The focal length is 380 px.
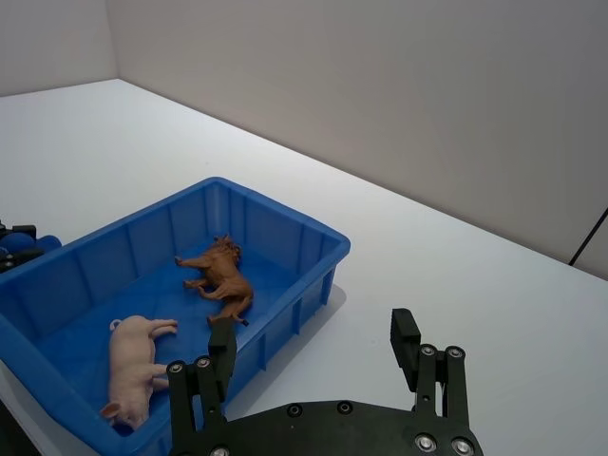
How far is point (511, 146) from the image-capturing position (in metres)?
0.451

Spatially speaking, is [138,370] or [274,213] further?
[274,213]

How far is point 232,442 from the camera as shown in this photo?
0.104m

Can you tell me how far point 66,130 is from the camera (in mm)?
634

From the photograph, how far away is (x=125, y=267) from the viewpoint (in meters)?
0.352

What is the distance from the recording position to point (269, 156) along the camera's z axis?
2.038ft

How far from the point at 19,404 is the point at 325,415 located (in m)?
0.274

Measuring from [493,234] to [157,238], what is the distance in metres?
0.419

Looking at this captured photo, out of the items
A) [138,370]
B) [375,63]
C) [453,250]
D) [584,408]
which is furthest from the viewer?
[375,63]

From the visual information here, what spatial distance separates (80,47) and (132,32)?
0.383 ft

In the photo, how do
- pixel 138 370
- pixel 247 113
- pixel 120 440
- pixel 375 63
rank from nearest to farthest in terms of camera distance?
pixel 120 440
pixel 138 370
pixel 375 63
pixel 247 113

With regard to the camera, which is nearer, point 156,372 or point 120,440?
point 120,440

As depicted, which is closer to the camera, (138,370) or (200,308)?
(138,370)

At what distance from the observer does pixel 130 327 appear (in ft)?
0.979

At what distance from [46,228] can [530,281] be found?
569 millimetres

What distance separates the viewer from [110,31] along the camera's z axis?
0.817 meters

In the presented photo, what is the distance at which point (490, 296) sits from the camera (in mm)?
407

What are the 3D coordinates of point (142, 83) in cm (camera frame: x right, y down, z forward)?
(-36.0, -32.7, 83.6)

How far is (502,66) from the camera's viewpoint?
0.420m

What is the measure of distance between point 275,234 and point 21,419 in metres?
0.250

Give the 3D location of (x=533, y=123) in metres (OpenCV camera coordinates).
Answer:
(0.266, -0.120, 0.427)

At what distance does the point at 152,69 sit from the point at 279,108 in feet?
1.140

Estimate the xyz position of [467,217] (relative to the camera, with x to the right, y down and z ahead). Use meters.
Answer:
(0.233, -0.016, 0.524)
